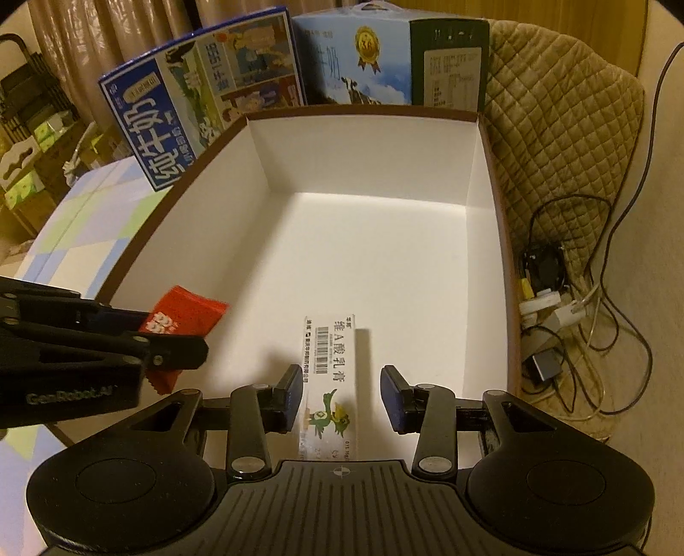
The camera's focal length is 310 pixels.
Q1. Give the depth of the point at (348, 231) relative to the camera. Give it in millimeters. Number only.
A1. 334

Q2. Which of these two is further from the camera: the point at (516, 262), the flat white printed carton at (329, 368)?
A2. point at (516, 262)

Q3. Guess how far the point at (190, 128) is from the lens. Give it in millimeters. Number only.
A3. 391

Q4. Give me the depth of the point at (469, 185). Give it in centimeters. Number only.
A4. 30.9

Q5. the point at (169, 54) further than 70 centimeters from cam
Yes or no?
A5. no

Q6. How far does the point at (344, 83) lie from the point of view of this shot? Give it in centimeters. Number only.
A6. 35.9

